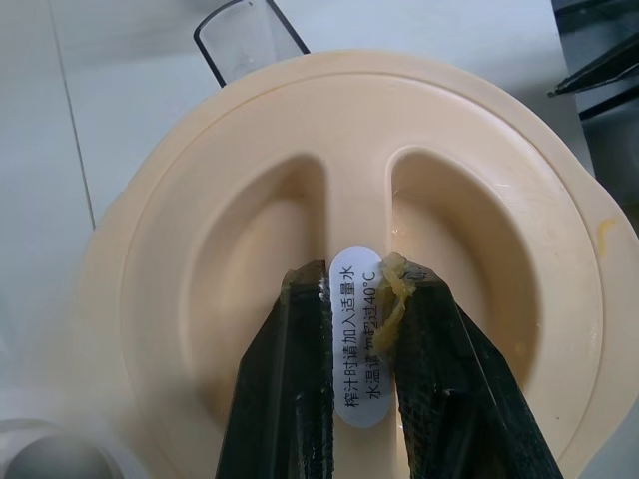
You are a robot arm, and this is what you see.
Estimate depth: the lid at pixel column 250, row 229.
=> 11.5 centimetres.
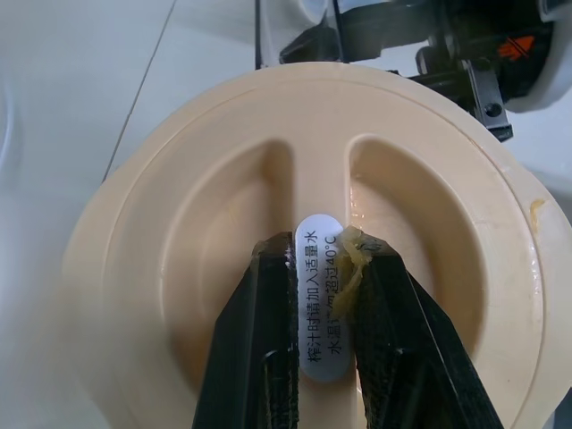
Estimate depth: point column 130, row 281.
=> 9.3 centimetres.
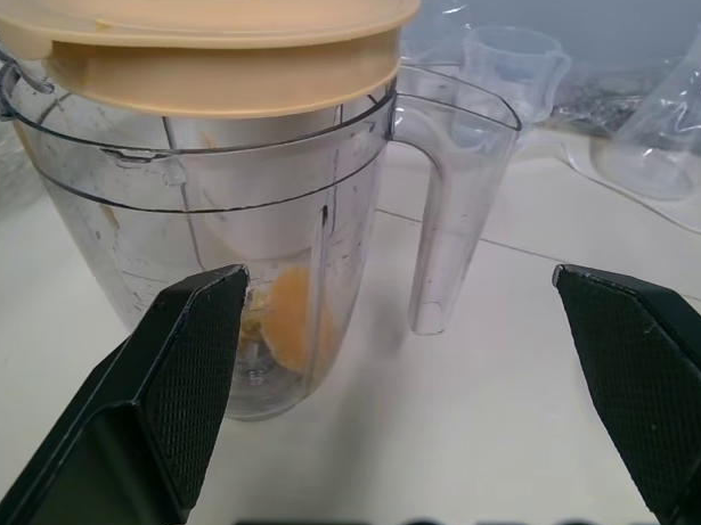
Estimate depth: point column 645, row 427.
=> 7.2 centimetres.
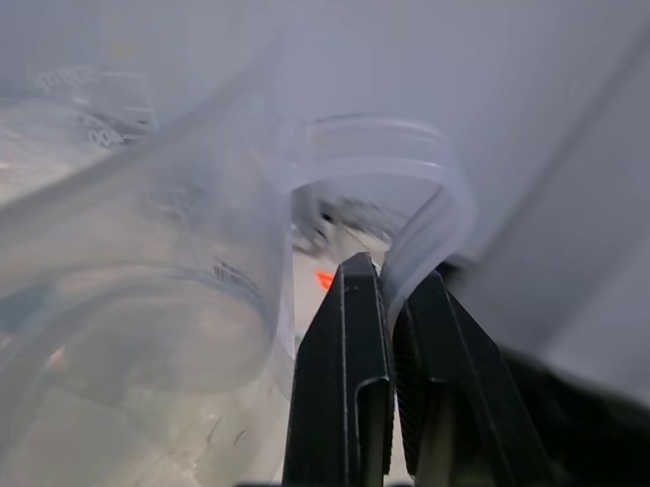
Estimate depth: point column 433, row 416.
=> 6.2 centimetres.
